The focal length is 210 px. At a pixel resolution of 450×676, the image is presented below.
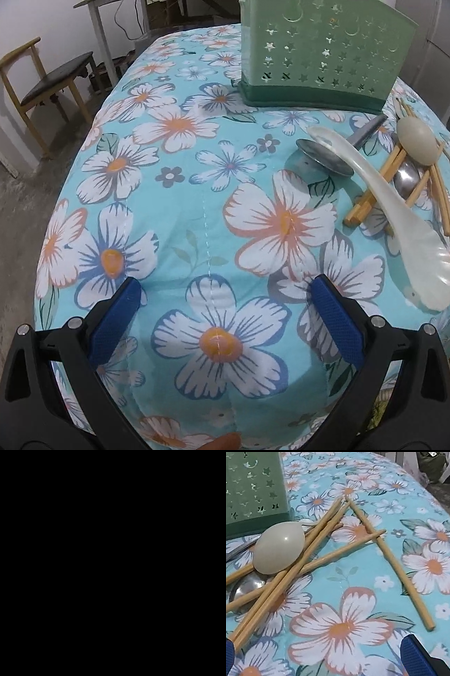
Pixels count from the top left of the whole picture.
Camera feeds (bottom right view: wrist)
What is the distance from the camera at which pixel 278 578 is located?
0.172 metres

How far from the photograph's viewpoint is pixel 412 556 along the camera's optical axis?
0.676 feet

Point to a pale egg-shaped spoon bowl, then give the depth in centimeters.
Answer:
(280, 552), 17.8 centimeters

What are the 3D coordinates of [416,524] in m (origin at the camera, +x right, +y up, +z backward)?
(0.102, 0.052, -0.250)

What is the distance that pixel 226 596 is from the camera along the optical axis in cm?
17.4

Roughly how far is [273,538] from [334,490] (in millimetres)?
176

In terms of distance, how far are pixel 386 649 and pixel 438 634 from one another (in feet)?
0.149

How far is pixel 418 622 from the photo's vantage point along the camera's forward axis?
0.151 meters

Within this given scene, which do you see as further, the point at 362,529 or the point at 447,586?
the point at 362,529

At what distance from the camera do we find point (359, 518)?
0.865ft

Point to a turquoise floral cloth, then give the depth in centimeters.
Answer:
(345, 629), 14.9 centimeters

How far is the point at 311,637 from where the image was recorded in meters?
0.144

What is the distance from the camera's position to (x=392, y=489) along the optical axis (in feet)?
1.070

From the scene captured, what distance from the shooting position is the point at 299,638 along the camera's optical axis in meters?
0.143

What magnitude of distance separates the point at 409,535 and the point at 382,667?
158mm

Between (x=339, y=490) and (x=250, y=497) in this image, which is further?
(x=339, y=490)

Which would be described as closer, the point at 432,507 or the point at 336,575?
the point at 336,575

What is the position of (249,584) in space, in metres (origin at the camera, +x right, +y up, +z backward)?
(-0.085, -0.019, -0.182)
